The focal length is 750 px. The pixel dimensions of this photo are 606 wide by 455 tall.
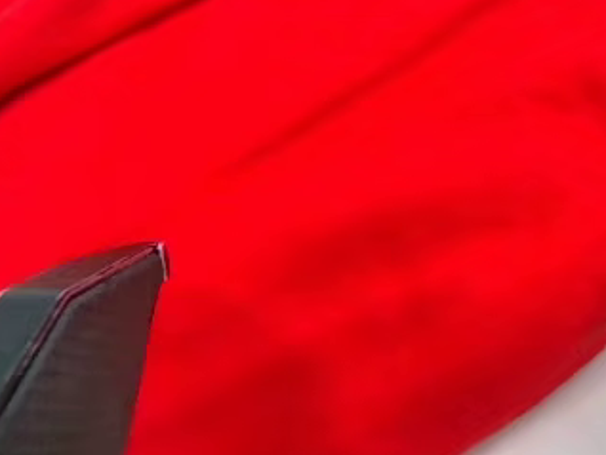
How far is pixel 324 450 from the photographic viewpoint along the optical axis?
0.10 metres

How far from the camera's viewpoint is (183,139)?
0.14 m

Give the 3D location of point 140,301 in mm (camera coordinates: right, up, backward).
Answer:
(-19, -9, -93)

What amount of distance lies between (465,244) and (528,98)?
0.02m

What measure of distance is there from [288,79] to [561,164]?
0.05 meters

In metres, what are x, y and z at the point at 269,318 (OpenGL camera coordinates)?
(-0.005, -0.013, -0.112)

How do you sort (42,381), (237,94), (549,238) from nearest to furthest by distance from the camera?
(42,381) < (549,238) < (237,94)

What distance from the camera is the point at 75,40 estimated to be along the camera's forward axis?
15.5 centimetres

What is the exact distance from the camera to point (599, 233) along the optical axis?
0.09m

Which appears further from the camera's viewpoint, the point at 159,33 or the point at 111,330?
the point at 159,33

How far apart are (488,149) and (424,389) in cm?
3.4

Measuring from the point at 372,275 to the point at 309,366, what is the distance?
1.6cm

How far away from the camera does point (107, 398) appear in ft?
0.27

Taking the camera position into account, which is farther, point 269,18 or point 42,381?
point 269,18

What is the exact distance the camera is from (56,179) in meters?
0.15

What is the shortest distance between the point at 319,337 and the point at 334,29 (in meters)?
0.05

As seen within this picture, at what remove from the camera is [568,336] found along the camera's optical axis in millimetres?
93

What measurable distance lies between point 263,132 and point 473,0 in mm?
41

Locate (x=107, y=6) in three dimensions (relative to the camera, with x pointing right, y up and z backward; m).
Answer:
(-0.039, 0.044, -0.152)

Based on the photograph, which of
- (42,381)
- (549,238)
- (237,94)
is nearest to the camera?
(42,381)

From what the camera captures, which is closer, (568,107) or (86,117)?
(568,107)

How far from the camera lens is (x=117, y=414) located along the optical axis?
0.09 metres

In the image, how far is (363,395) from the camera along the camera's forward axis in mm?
104
